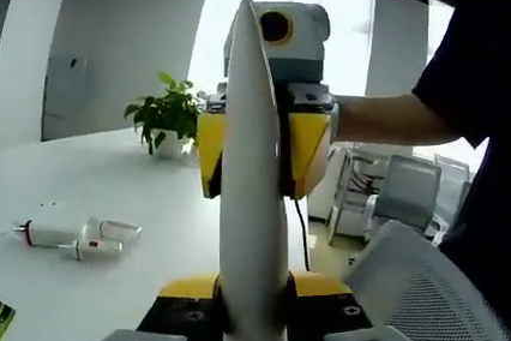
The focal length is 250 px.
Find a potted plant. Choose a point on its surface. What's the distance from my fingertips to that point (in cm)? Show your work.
Where the fingertips would meet: pixel (248, 253), depth ≈ 12.4 cm
Potted plant: pixel (166, 114), depth ≈ 95.9 cm
Ahead = object depth − fingertip depth = 95.9 − 12.4 = 83.5 cm
Right of the fingertips ≈ -34.5 cm
Down from the fingertips ≈ -21.4 cm
Distance = √(ahead² + right² + down²) = √(83.5² + (-34.5)² + (-21.4)²) = 92.8 cm
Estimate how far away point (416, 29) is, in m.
1.993
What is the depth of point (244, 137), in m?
0.085
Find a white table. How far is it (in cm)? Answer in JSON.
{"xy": [104, 180], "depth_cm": 67.2}
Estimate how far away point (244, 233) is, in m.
0.083
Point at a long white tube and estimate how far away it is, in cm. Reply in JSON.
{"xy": [252, 217], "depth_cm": 8.3}
